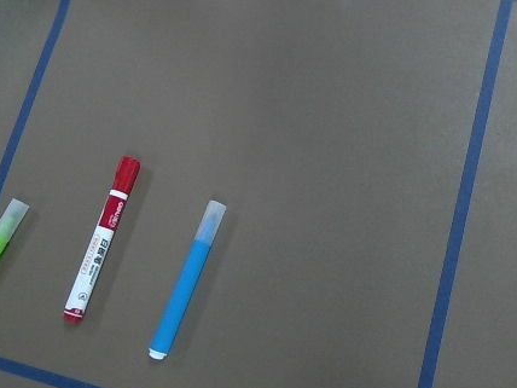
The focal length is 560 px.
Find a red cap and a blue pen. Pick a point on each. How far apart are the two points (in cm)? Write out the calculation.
Red cap: at (129, 167), depth ≈ 47.8 cm
Blue pen: at (161, 345), depth ≈ 43.7 cm
Gap across the image ≈ 14.7 cm
Depth gap = 47.8 − 43.7 = 4.1 cm
Distance = √(gap across the image² + depth gap²) = √(14.7² + 4.1²) = 15.3 cm
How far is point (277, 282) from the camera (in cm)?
44.8
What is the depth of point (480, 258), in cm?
43.1
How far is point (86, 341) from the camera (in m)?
0.458
